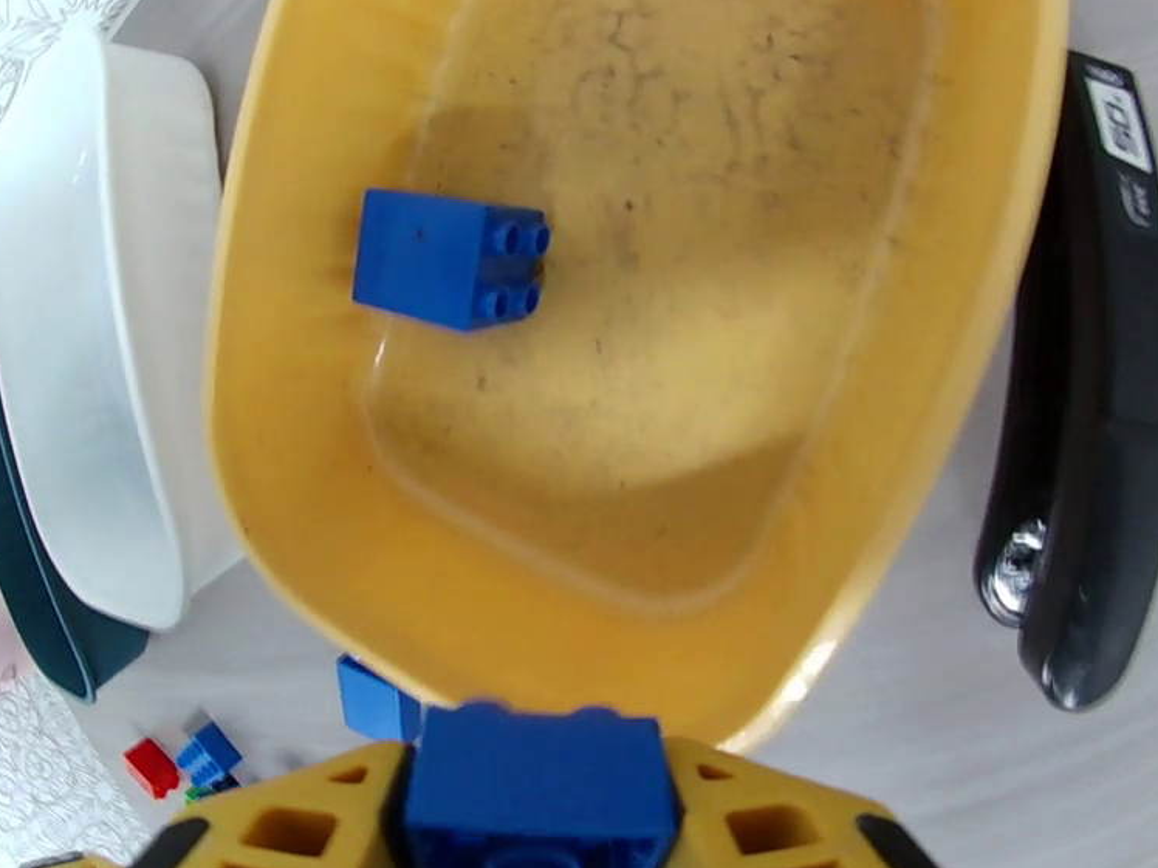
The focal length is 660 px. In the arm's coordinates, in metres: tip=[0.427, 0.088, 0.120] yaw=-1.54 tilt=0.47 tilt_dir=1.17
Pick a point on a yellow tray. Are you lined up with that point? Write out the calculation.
Yellow tray: at (284, 435)
Spot straight below the gripper: (559, 771)
Offset right in the picture ~ -0.111 m
Offset up in the picture ~ 0.026 m
Picture right, in the arm's axes = (cos(yaw), sin(yaw)) = (cos(-1.54), sin(-1.54)) = (0.031, -1.000)
Picture up, in the arm's axes = (-sin(yaw), cos(yaw)) = (1.000, 0.031)
Move = offset right * picture right + offset up * picture up = -0.111 * (0.031, -1.000) + 0.026 * (1.000, 0.031) = (0.023, 0.112) m
Target = tip + move = (0.427, 0.088) + (0.023, 0.112) = (0.450, 0.200) m
Distance to move = sqrt(0.023**2 + 0.112**2) = 0.114 m
Lined up (within 0.02 m)? 0.114 >= 0.02, so no
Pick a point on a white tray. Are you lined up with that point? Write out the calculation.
White tray: at (82, 358)
Spot straight below the gripper: (559, 771)
Offset right in the picture ~ -0.314 m
Offset up in the picture ~ 0.042 m
Picture right, in the arm's axes = (cos(yaw), sin(yaw)) = (cos(-1.54), sin(-1.54)) = (0.031, -1.000)
Picture up, in the arm's axes = (-sin(yaw), cos(yaw)) = (1.000, 0.031)
Move = offset right * picture right + offset up * picture up = -0.314 * (0.031, -1.000) + 0.042 * (1.000, 0.031) = (0.032, 0.315) m
Target = tip + move = (0.427, 0.088) + (0.032, 0.315) = (0.459, 0.403) m
Distance to move = sqrt(0.032**2 + 0.315**2) = 0.317 m
Lined up (within 0.02 m)? 0.317 >= 0.02, so no
